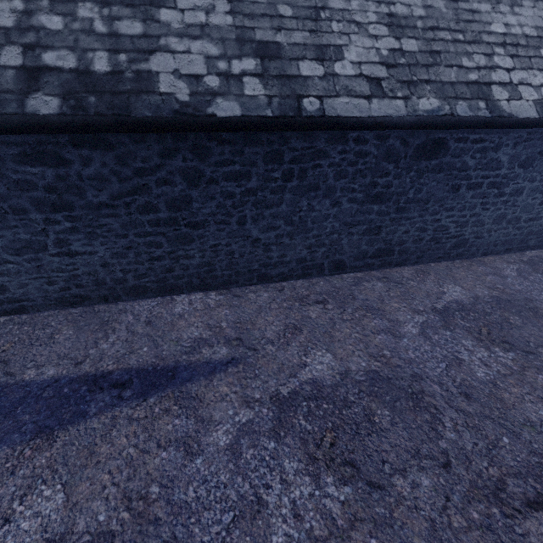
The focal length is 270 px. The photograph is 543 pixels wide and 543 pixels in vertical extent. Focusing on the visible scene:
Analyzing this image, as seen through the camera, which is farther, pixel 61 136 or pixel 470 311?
pixel 470 311

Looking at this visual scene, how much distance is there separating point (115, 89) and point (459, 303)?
6281mm

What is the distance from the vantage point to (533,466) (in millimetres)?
2908

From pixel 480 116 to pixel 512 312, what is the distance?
11.1 feet

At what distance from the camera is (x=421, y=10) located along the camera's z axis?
4.48 m

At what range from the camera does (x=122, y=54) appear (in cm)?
337

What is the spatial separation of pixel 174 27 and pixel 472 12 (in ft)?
16.6

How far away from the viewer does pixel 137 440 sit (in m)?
3.02

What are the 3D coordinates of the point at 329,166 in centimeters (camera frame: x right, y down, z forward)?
(92, -166, 429)

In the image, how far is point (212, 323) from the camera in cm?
447

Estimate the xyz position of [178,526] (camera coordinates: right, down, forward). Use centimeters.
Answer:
(-84, 230, 245)

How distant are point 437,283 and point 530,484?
3409 mm

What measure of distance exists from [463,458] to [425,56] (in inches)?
221

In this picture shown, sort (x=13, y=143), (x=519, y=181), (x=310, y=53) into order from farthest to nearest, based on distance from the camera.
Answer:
(x=519, y=181)
(x=310, y=53)
(x=13, y=143)

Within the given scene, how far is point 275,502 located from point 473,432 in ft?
7.92

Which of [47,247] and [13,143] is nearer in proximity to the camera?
[13,143]

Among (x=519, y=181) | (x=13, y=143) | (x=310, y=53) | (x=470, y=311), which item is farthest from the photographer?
(x=519, y=181)

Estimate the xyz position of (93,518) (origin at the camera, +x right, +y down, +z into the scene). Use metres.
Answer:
(-1.63, 2.26, 2.48)

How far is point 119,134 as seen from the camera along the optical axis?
3.45 m

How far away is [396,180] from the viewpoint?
471 cm

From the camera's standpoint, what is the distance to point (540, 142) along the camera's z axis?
494 cm

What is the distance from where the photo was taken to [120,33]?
3.42 meters
